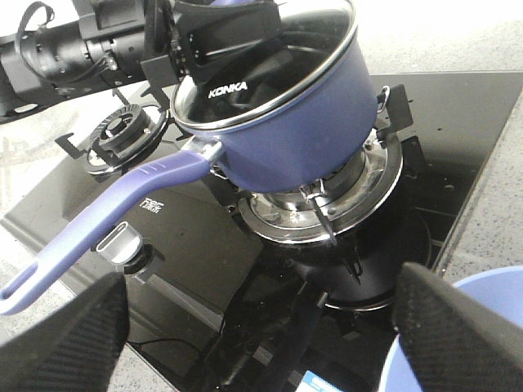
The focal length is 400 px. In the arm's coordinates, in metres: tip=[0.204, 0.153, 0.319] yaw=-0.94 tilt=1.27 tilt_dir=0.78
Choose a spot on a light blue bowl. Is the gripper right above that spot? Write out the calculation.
Light blue bowl: at (496, 287)
Where the gripper would land: below the image
Gap right in the image ≈ 0.075 m
Gap up in the image ≈ 0.058 m
Image right, in the arm's axes = (cos(yaw), sin(yaw)) = (cos(-0.94), sin(-0.94)) = (0.590, -0.808)
Image up, in the arm's axes = (-sin(yaw), cos(yaw)) = (0.808, 0.590)
Move = gap right × image right + gap up × image up = 0.075 × (0.590, -0.808) + 0.058 × (0.808, 0.590) = (0.091, -0.026) m
New position = tip + move = (0.204, 0.153) + (0.091, -0.026) = (0.295, 0.127) m
Length of the move = √(0.091² + (-0.026)²) = 0.095 m
Lined up (within 0.02 m)? 0.095 ≥ 0.02, so no
